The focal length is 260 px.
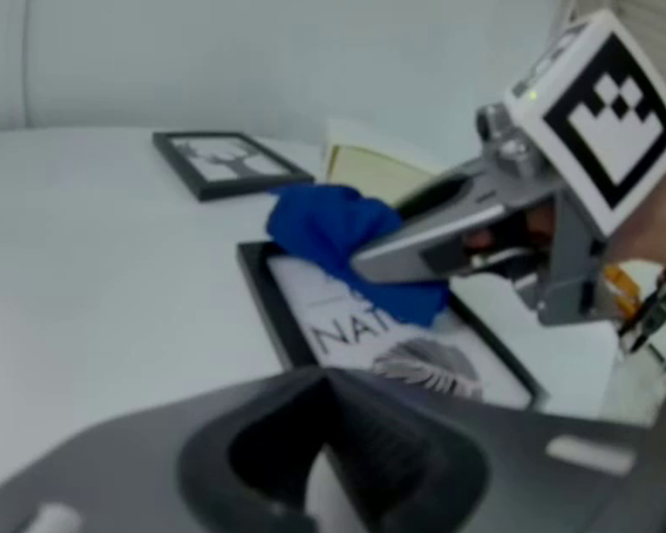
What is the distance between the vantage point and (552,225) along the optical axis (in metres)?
0.107

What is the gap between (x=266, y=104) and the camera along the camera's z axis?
0.485 metres

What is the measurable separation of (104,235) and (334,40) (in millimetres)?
601

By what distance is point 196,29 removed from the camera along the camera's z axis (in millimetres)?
321

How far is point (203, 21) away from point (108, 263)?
0.491 meters

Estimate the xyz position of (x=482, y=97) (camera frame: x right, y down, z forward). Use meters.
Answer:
(0.599, -0.647, 0.806)

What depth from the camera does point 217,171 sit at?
10.27 inches

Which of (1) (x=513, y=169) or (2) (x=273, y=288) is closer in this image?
(1) (x=513, y=169)

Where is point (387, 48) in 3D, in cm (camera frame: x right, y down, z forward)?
(14.7, -55.4, 51.9)

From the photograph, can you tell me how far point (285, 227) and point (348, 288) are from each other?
6.0 cm

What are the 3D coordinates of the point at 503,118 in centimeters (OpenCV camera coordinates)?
(9.9, -8.3, 11.9)

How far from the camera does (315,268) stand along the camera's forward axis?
183 mm

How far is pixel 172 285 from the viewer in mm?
142

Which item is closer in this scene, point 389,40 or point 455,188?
point 455,188

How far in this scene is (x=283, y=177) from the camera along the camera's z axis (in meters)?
0.287

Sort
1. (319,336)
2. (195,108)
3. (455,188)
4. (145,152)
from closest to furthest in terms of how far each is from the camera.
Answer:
(319,336) → (455,188) → (145,152) → (195,108)

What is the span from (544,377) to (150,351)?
0.907 ft

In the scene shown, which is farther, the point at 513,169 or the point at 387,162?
the point at 387,162

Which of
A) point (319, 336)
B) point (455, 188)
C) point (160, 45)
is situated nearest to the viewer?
point (319, 336)

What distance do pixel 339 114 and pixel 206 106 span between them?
32.4cm

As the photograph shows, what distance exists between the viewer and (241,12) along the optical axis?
33.5cm

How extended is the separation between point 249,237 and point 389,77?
2.131 feet

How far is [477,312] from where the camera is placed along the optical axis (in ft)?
0.702
